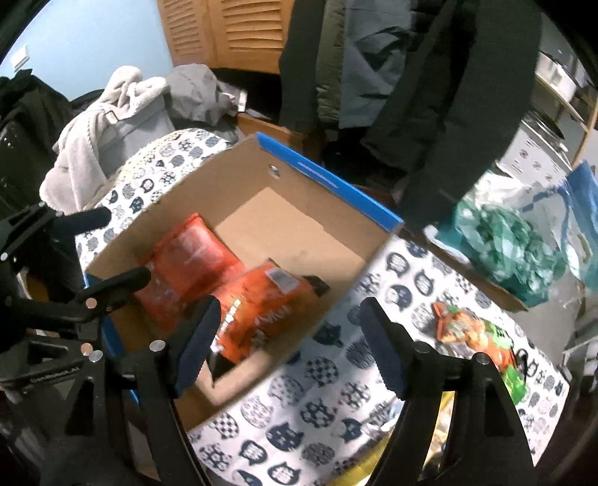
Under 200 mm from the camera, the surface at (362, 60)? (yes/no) no
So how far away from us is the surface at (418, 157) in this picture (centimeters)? 44.6
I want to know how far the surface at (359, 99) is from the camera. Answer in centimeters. 40.6
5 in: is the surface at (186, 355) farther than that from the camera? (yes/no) no
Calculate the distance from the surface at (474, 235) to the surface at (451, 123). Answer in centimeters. 19.3
